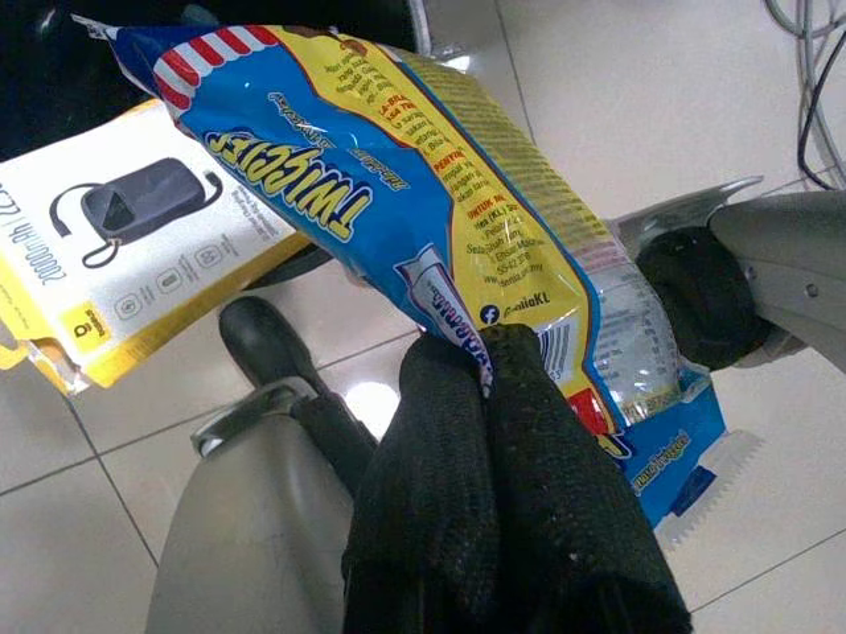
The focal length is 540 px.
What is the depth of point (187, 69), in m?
0.113
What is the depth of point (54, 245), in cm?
24.9
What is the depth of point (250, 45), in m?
0.117
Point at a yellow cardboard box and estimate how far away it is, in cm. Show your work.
Location: (146, 252)
Edges: (41, 148), (175, 334)
Apparent size = sqrt((175 - 41)**2 + (334 - 148)**2) = 229 px
Real size ~ 10.4 cm
Distance = focal length * real size / apparent size = 540 * 10.4 / 229 = 24.5 cm
